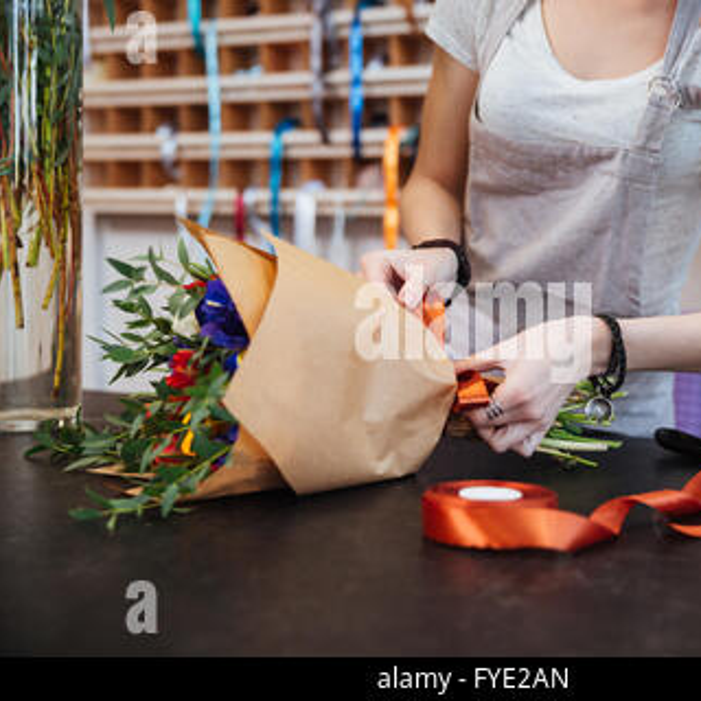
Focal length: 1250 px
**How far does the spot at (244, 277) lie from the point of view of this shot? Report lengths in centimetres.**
94.3

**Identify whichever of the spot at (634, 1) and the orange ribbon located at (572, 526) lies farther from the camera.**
spot at (634, 1)

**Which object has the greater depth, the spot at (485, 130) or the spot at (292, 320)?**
spot at (485, 130)

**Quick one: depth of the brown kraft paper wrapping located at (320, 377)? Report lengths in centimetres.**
93.5

